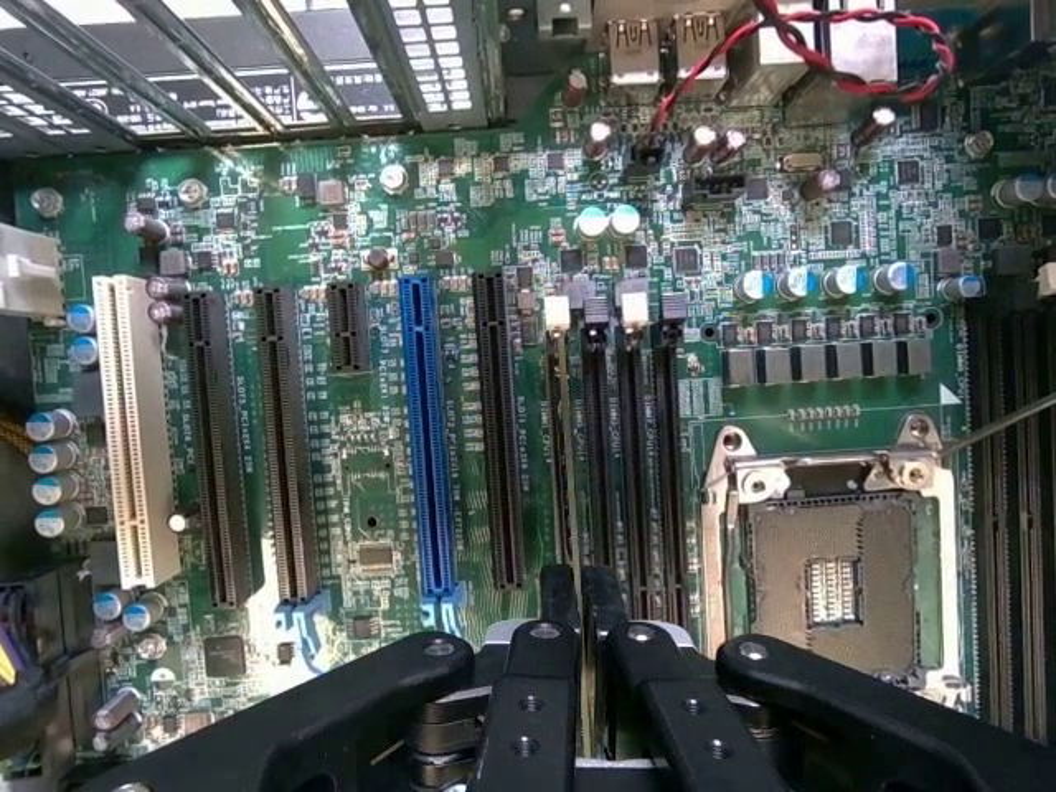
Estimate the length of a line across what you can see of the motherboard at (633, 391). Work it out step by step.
Actual span ≈ 26.5 cm
Edges: (77, 419), (968, 375)
Apparent span = √((968 − 77)² + (419 − 375)²) = 892 px
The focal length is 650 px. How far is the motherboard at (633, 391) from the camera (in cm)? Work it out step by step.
Depth = focal length × actual span ÷ apparent span = 650 × 26.5 ÷ 892 = 19.3 cm
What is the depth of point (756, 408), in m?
0.19
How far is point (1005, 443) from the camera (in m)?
0.19
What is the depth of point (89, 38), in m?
0.13
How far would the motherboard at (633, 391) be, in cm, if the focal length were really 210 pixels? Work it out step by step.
Depth = focal length × actual span ÷ apparent span = 210 × 26.5 ÷ 892 = 6.2 cm
